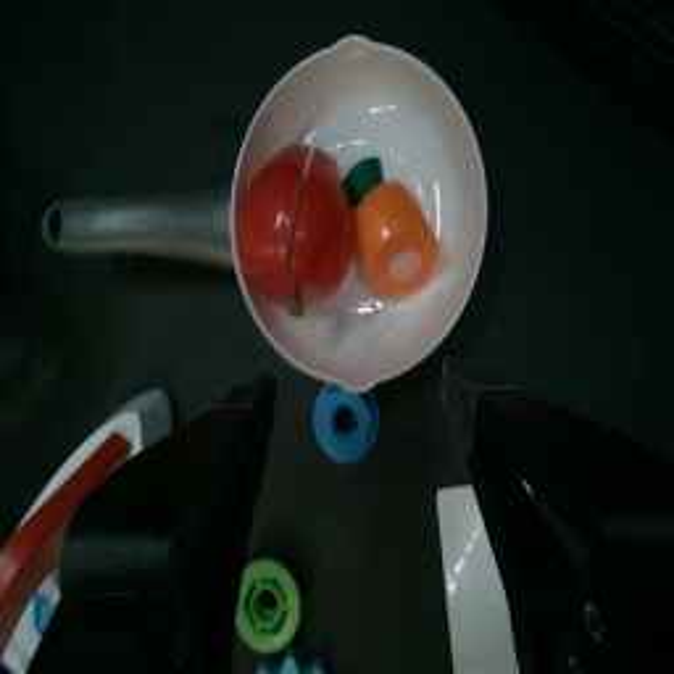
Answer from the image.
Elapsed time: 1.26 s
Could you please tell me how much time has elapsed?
The elapsed time is 1.26 s.
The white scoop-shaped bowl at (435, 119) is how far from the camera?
0.179 m
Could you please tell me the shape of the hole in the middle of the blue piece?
Round
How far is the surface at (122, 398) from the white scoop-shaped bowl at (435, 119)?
0.183 m
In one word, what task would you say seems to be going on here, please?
Sorting
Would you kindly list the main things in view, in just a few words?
Pan, toy fruit and vegetable, plastic nuts, gripper
